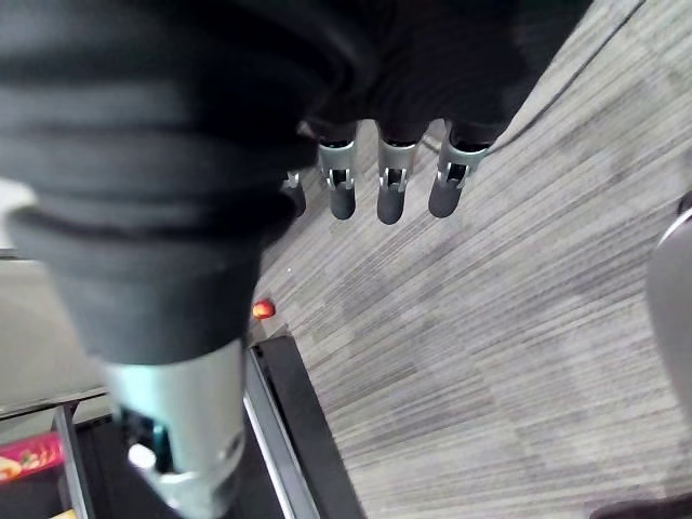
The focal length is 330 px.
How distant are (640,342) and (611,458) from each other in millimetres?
180

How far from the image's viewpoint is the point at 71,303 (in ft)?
0.184

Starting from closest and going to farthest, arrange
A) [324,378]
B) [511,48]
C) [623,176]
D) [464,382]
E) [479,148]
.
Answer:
[511,48]
[479,148]
[623,176]
[464,382]
[324,378]

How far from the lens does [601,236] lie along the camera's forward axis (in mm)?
461

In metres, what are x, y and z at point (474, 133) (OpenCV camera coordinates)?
(0.043, -0.044, 0.103)

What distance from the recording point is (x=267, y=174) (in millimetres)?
55

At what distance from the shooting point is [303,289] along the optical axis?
81.2 cm

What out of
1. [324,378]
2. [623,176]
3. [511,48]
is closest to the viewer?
[511,48]

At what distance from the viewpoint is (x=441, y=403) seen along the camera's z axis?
2.039ft

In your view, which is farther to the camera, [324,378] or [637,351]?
[324,378]

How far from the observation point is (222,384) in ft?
0.231

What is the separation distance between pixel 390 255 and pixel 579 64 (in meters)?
0.407

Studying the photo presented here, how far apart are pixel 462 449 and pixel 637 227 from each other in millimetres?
456

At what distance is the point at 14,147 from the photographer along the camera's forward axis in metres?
0.044

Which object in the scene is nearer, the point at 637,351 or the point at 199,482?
the point at 199,482

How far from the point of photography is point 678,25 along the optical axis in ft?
1.277

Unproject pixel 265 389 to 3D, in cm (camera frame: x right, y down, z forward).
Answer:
(-16.3, 26.6, 73.7)

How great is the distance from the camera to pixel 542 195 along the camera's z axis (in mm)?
499

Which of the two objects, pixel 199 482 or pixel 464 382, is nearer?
pixel 199 482

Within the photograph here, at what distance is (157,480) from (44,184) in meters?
0.067

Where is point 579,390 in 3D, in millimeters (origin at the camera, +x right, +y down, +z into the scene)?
(363, 179, 489)

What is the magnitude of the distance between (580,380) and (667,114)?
0.378 m

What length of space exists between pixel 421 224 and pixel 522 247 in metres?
0.177
